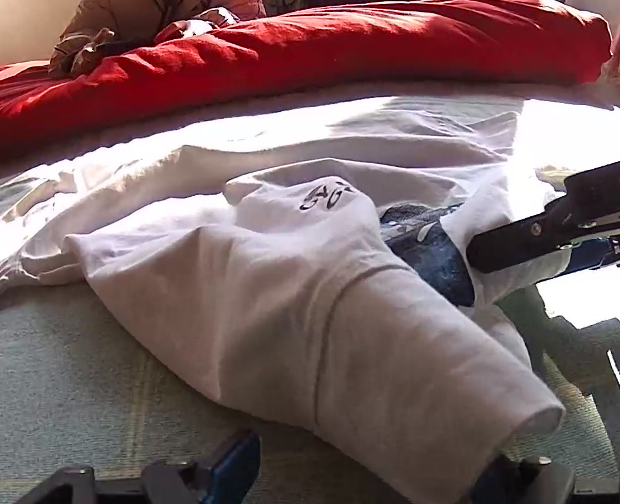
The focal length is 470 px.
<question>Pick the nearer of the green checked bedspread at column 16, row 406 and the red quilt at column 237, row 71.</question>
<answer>the green checked bedspread</answer>
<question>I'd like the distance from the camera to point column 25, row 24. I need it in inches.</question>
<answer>74.7 inches</answer>
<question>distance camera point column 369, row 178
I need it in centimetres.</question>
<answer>36.4 centimetres</answer>
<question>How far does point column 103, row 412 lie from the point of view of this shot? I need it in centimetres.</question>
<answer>20.1 centimetres</answer>
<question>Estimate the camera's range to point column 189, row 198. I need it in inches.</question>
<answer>15.5 inches</answer>
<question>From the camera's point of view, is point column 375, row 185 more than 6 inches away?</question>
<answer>yep</answer>
